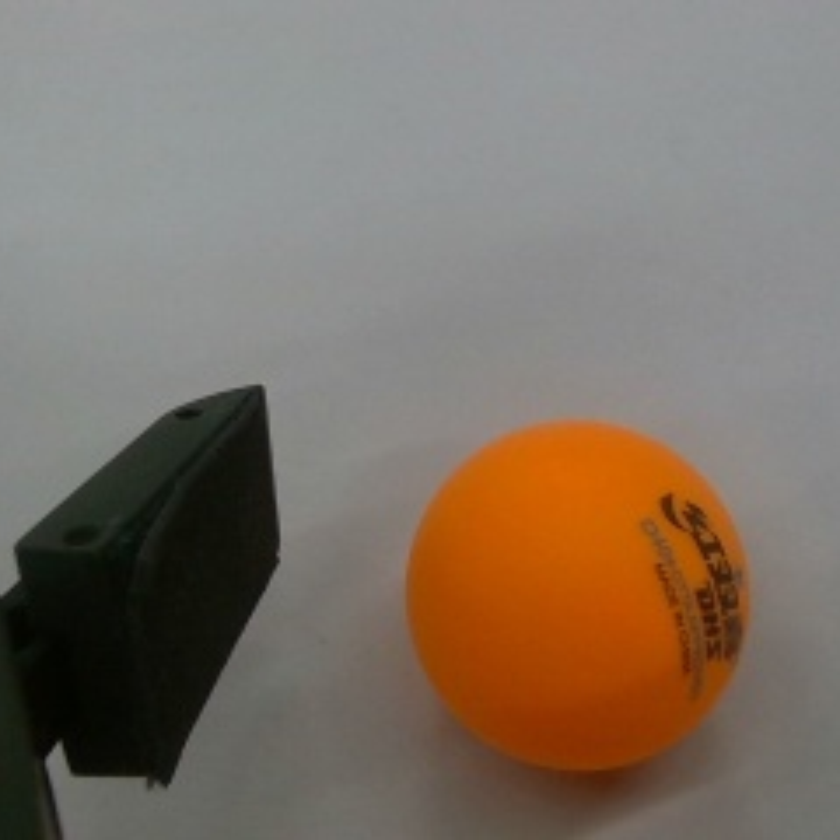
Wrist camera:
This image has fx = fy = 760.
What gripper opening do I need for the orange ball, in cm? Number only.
3.7
